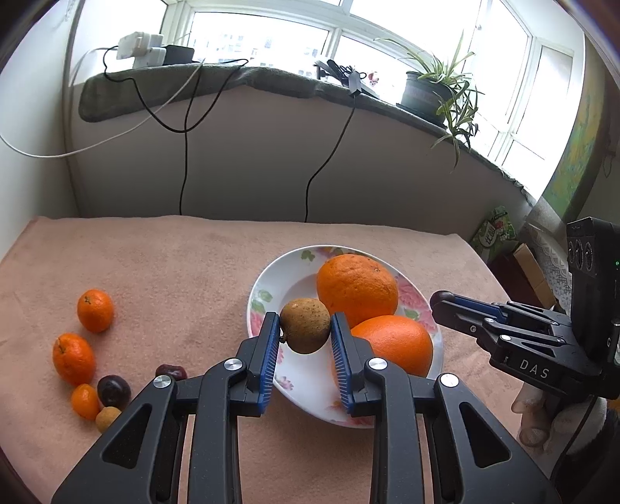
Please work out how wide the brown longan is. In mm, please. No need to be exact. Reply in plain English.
Width-wise, the brown longan comes in at 24 millimeters.

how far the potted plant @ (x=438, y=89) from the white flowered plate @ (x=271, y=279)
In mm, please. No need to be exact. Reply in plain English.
Taking depth into account, the potted plant and the white flowered plate are 518 millimeters apart.

